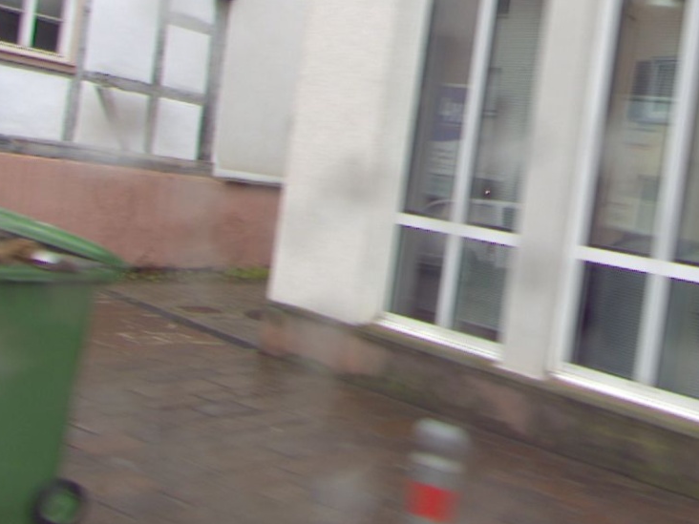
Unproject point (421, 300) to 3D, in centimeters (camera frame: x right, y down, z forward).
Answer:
(58, 29, 753)

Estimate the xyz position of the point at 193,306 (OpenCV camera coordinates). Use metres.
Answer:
(-1.58, 0.45, 10.68)

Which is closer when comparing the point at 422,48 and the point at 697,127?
the point at 697,127

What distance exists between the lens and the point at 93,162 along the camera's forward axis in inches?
472

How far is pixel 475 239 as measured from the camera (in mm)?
6747

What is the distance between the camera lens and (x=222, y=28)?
12.8 meters

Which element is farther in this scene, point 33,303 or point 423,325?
point 423,325

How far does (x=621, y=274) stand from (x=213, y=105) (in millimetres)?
7864

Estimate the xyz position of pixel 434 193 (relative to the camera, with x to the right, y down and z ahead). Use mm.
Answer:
(670, -518, 7468)

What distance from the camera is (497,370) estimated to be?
6.20m

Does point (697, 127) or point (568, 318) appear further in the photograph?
point (568, 318)

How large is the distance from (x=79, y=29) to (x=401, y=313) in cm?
593

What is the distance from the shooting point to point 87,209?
1184cm

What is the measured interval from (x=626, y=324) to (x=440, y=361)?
130 cm

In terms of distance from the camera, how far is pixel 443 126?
748cm

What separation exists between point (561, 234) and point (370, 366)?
184 cm

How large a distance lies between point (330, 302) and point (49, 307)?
12.4 feet

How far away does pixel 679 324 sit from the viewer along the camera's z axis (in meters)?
5.62

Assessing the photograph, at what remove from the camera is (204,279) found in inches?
501

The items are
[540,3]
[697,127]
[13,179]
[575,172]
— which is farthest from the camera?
[13,179]

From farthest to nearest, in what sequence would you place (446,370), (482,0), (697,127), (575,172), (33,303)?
(482,0)
(446,370)
(575,172)
(697,127)
(33,303)

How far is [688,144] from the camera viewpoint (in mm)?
5418

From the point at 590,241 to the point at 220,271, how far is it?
25.7 feet
